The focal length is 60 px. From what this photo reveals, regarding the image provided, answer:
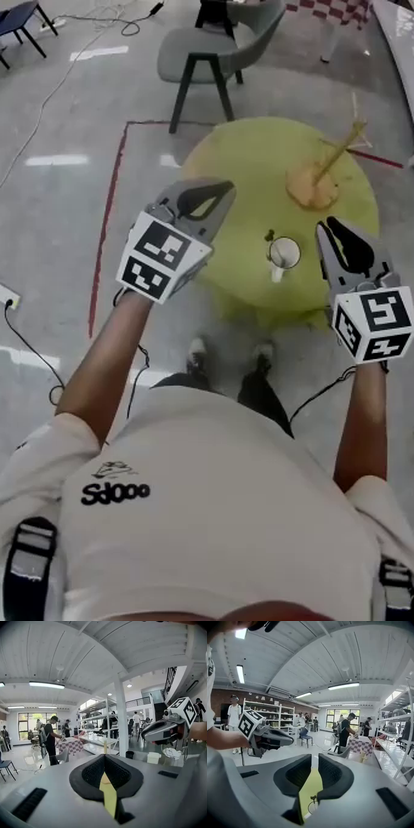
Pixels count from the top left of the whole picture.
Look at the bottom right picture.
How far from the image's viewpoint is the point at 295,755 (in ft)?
6.244

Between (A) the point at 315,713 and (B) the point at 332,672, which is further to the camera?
(A) the point at 315,713

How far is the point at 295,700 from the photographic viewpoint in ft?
15.173

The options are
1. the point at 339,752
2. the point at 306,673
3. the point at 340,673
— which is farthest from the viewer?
the point at 306,673

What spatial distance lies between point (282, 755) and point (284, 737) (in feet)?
6.743

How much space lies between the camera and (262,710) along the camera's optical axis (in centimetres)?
283.9

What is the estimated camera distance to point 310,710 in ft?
18.773

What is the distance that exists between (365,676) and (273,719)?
4739mm

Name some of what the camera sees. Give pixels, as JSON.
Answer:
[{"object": "cup", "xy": [308, 808]}]

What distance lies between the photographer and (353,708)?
4.495m

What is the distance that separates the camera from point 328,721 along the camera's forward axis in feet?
16.710

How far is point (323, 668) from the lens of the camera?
1.569 meters

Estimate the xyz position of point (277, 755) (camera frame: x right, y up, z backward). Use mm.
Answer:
(-1089, -1005, -1782)

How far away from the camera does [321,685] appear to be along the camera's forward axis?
2644mm

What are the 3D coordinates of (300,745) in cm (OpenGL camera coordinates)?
(-48.1, -95.5, -273.6)

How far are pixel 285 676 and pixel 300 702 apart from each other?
9.451 feet

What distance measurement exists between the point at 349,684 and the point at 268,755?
3594 mm

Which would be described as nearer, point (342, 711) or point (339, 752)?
point (339, 752)
